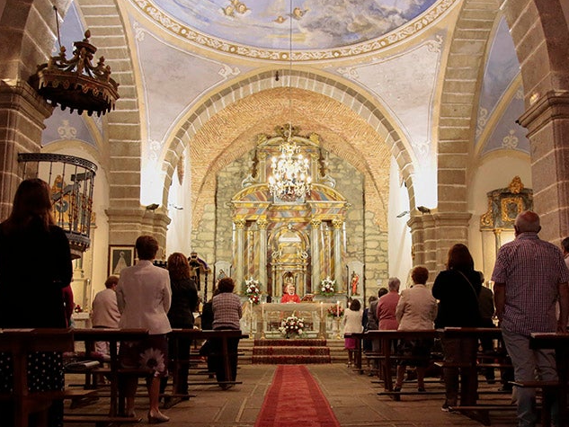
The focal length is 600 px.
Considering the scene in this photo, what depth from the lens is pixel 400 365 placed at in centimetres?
646

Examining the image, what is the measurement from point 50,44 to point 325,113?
13.2m

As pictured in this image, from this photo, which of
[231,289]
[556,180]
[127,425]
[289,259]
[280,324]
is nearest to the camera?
[127,425]

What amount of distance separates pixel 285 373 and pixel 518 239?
6.69m

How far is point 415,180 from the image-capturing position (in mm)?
13707

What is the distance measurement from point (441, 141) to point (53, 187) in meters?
8.26

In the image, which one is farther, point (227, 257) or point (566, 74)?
point (227, 257)

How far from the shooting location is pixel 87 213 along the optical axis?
815 centimetres

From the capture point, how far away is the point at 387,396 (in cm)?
640

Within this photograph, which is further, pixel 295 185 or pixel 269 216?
pixel 269 216

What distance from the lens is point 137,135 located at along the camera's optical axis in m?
13.2

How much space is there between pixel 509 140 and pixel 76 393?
1245 cm

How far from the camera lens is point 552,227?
628cm

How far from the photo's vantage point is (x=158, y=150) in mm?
13488

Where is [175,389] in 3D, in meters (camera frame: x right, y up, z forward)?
(-1.11, -1.80, 6.08)

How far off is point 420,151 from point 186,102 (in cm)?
544

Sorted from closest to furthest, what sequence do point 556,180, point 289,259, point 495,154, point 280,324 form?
point 556,180
point 495,154
point 280,324
point 289,259

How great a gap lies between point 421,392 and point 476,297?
1.75 metres

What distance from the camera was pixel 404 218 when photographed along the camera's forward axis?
686 inches

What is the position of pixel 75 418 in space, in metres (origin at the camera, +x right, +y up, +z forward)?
(-1.61, -1.57, 4.59)

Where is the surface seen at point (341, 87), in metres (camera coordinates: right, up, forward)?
(1.34, 2.95, 14.18)

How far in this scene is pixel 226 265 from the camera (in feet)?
69.1

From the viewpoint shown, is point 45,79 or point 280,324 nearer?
point 45,79
